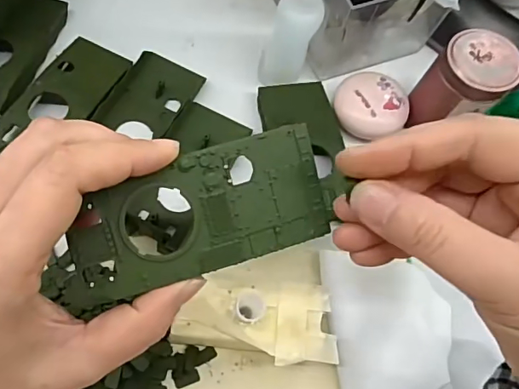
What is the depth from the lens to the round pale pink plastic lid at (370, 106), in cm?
32.9
